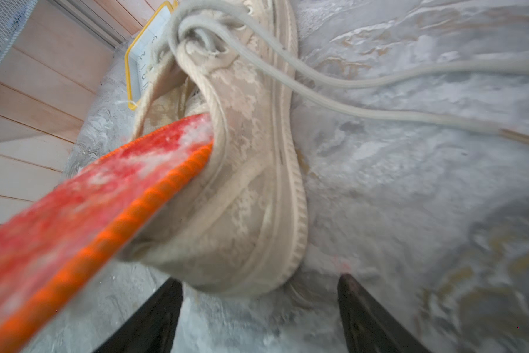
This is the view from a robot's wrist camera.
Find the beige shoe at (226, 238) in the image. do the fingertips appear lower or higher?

lower

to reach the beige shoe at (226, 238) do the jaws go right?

no

